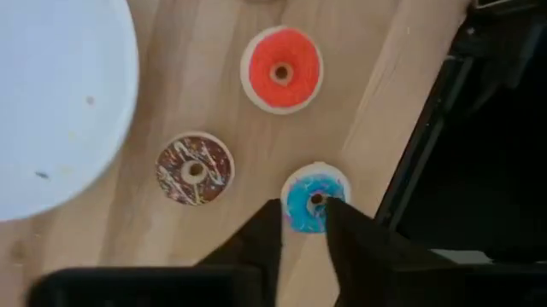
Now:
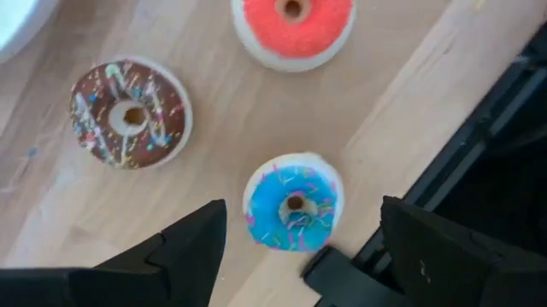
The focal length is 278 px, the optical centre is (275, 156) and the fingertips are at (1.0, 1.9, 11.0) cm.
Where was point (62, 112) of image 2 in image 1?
[147, 178]
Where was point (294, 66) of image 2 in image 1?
[293, 110]
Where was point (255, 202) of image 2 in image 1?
[289, 205]
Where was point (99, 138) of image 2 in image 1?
[179, 190]
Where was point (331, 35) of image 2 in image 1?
[311, 84]
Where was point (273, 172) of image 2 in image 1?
[296, 183]
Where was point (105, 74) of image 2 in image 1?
[175, 149]
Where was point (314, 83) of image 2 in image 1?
[308, 115]
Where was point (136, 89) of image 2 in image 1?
[196, 153]
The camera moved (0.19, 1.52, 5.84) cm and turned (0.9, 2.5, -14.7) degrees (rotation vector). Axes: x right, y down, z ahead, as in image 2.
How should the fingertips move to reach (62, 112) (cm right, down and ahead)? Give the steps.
Same point in image 1: (147, 178)
Lens distortion: small
Corrected for the turn = (147, 178) rotated by (-0.9, -2.5, 14.7) degrees = (130, 147)
Disparity in x = 130 - 62 = 68 px
Pixels from centre = 130 - 275 = -145 px
Depth = (focal length * move right - pixels from centre * move ahead) / disparity = (278 * 0.19 - (-145) * 5.84) / 68 = (52.82 - (-846.8)) / 68 = 899.62 / 68 = 13.2 cm
Right of the camera ~ -10.3 cm
Down from the camera ~ -2.1 cm
Offset = (right, down, depth) - fingertips = (-10.3, -2.1, 13.2) - (1.0, 1.9, 11.0) = (-11.3, -4.0, 2.2) cm
Between the fingers? no
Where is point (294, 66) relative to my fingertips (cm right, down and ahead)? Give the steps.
Same point in image 1: (293, 110)
Lens distortion: small
Corrected for the turn = (293, 110) rotated by (-0.9, -2.5, 14.7) degrees = (291, 119)
Disparity in y = 119 - 66 = 53 px
Pixels from centre = 119 - 156 = -37 px
Depth = (focal length * move down - pixels from centre * move ahead) / disparity = (278 * 1.52 - (-37) * 5.84) / 53 = (422.56 - (-216.08)) / 53 = 638.64 / 53 = 12.0 cm
Right of the camera = (x - centre x) * depth / focal length = (294 - 275) * 12.0 / 278 = 0.8 cm
Down from the camera = (y - centre y) * depth / focal length = (66 - 156) * 12.0 / 278 = -3.9 cm
Offset = (right, down, depth) - fingertips = (0.8, -3.9, 12.0) - (1.0, 1.9, 11.0) = (-0.2, -5.8, 1.0) cm
Between the fingers? no
